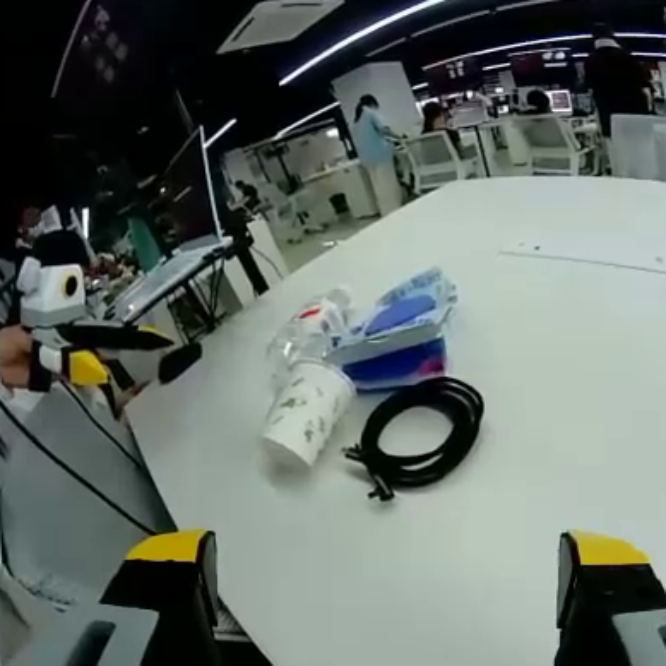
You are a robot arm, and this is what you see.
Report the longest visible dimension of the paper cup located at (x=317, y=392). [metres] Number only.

0.091

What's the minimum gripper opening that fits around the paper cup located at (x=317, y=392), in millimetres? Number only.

53

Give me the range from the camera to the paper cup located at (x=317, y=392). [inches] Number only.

11.8

